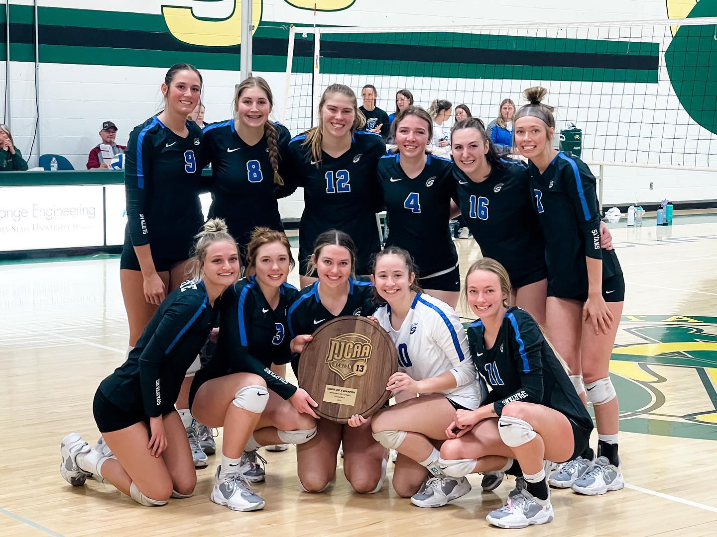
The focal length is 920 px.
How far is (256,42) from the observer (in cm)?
1355

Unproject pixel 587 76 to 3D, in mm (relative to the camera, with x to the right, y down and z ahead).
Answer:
(4026, -3370, 16109)

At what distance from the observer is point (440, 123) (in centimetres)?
1216

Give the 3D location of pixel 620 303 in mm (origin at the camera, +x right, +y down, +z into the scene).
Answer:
(1200, 158, 4199)

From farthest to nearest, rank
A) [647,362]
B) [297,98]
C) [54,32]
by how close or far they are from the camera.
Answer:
1. [297,98]
2. [54,32]
3. [647,362]

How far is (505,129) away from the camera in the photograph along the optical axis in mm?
12312

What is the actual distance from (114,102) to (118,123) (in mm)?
279

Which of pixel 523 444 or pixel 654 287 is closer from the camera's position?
pixel 523 444

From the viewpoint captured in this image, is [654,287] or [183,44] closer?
[654,287]

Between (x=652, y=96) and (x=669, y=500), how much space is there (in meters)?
14.2

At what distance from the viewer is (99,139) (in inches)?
491

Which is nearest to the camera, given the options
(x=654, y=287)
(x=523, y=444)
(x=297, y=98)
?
(x=523, y=444)

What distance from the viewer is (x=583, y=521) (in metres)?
3.70

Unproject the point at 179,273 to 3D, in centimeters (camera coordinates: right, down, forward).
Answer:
(-88, 3, 452)

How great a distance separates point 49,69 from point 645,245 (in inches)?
335

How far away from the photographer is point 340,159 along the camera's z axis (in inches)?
179

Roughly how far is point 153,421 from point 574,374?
1921mm

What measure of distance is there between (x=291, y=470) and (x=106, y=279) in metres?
5.93

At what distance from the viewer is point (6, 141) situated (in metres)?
10.7

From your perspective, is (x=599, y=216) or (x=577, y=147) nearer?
(x=599, y=216)

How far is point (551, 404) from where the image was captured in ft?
12.5

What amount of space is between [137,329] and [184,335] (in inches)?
31.9

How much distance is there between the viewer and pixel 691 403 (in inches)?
214
